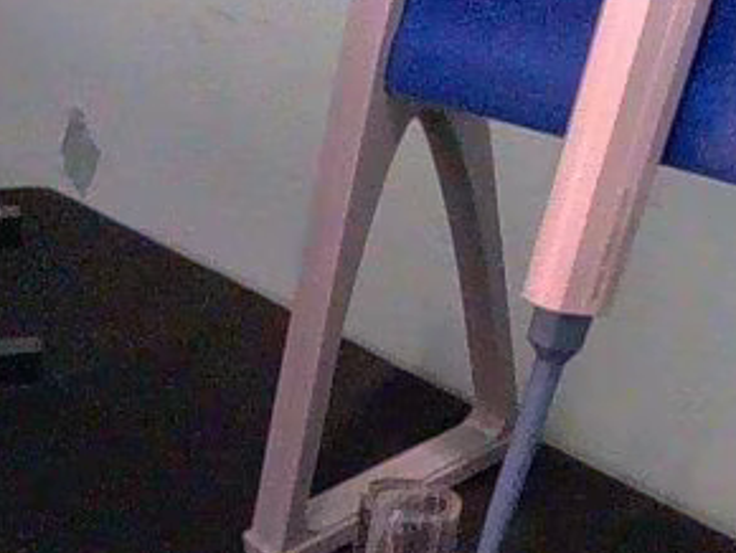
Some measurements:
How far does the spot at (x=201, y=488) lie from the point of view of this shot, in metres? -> 0.48 metres
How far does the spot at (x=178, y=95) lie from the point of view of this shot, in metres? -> 0.71 metres
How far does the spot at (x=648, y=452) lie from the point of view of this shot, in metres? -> 0.48 metres
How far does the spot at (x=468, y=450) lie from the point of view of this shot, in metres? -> 0.49 metres
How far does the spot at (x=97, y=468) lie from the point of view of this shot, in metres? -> 0.49 metres
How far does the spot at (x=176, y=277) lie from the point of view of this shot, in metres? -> 0.71 metres
